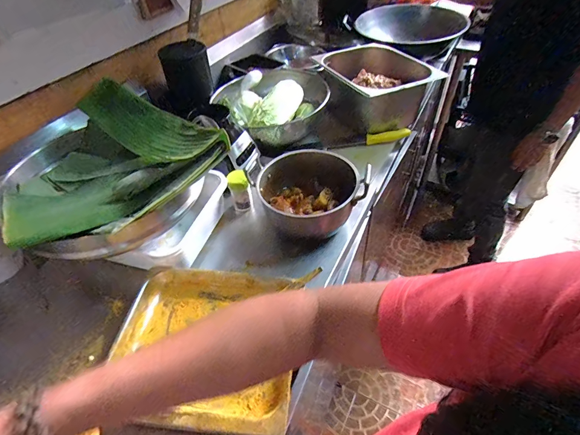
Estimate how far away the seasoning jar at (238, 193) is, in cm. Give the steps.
Edge pixels: (234, 170), (247, 210)
Real size ≈ 9.1 cm
Size in the image = sqrt((247 - 234)^2 + (210 - 170)^2) = 42 px
Focal length ≈ 340 px
Depth = focal length * real size / size in the image = 340 * 9.1 / 42 = 73.7 cm
